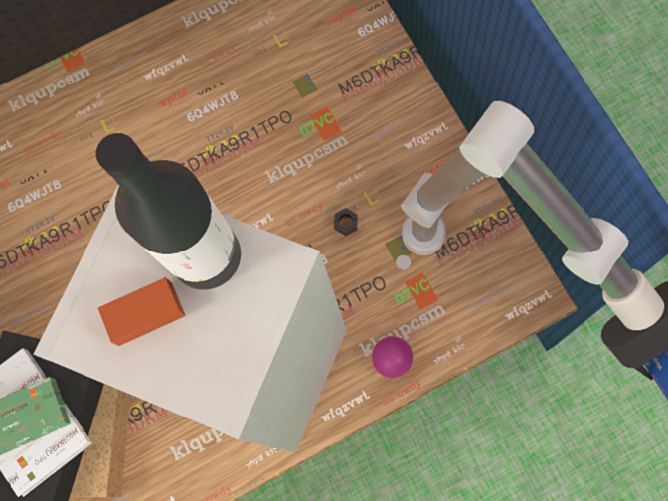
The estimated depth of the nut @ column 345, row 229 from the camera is 4.7 feet.
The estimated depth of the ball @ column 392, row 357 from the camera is 4.3 feet.
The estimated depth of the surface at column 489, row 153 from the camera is 2.9 feet.
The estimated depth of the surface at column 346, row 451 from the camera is 6.5 feet.
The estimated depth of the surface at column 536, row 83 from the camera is 4.1 feet.
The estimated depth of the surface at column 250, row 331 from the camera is 2.9 feet.
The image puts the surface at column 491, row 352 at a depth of 4.5 feet.
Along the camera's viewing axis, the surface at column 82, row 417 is 4.2 feet out.
